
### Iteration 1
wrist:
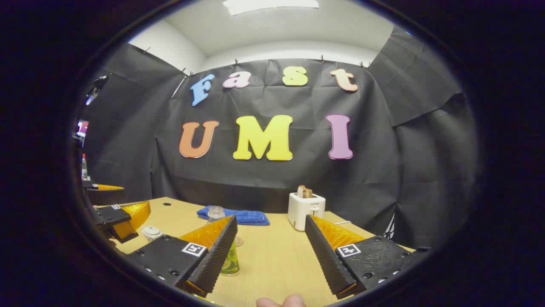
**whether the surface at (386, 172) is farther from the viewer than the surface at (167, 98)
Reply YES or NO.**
NO.


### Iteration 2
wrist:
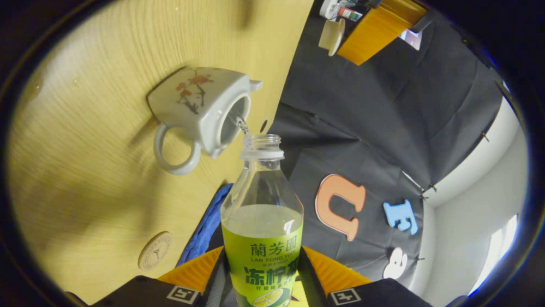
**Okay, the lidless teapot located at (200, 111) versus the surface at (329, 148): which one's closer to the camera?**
The lidless teapot located at (200, 111).

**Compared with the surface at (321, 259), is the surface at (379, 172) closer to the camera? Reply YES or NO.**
NO.

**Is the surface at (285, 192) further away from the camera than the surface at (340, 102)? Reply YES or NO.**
NO.


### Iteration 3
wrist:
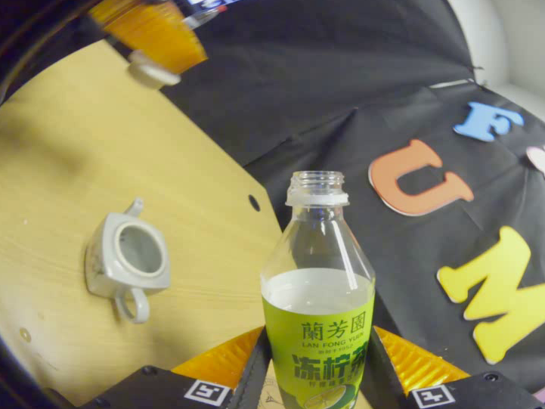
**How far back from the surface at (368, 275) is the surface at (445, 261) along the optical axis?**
40.8 cm.

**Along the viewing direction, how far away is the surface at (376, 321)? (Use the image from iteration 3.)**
51.6 cm.

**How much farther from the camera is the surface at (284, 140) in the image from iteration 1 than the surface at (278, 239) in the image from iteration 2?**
70.6 cm.

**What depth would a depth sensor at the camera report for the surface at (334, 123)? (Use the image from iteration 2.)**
105.3 cm.

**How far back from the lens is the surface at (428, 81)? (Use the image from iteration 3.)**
102.5 cm.

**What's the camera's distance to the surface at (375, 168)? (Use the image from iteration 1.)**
65.1 cm.

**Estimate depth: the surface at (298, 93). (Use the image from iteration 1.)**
90.0 cm.

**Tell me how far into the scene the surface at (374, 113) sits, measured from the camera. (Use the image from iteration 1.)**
73.0 cm.

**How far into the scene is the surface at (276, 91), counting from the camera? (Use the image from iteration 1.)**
93.0 cm.

